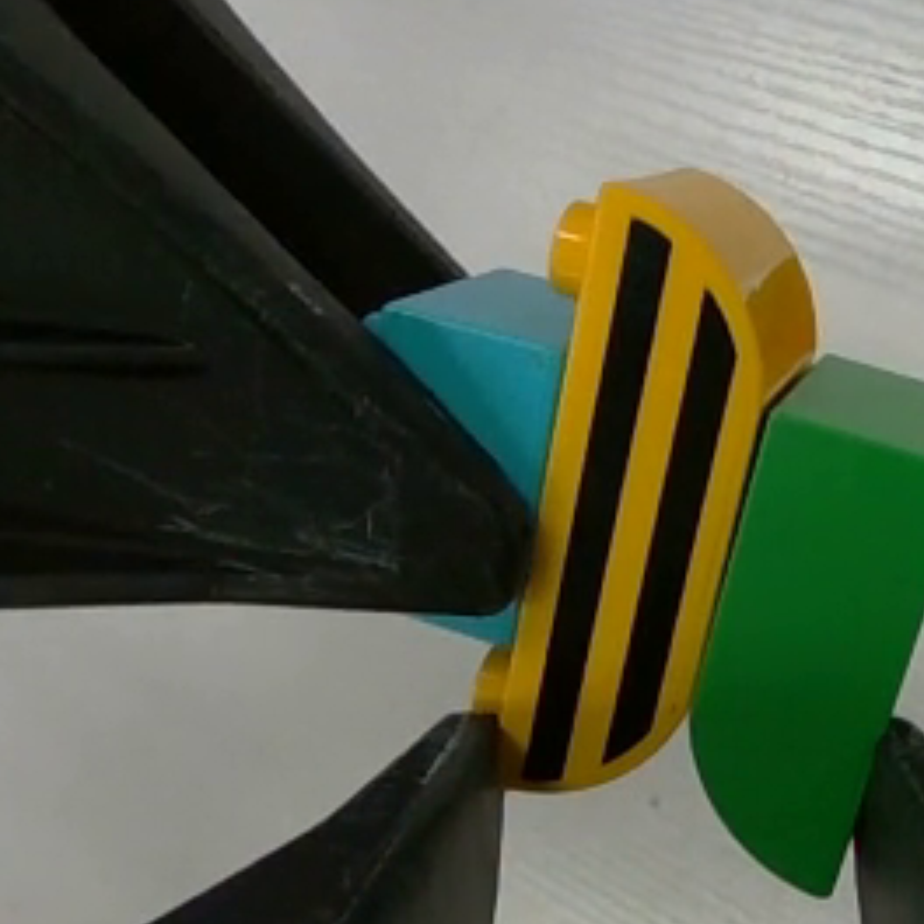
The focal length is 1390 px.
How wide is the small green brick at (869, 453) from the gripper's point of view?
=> approx. 19 mm
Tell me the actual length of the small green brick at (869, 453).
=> approx. 49 mm
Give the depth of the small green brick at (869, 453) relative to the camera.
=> approx. 124 mm
